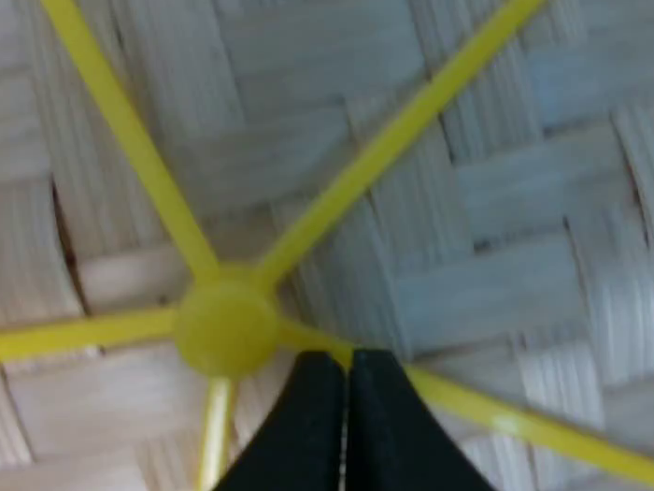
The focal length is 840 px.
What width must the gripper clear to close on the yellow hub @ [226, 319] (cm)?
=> roughly 1.4 cm
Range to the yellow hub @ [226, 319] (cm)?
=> That's 11.3 cm.
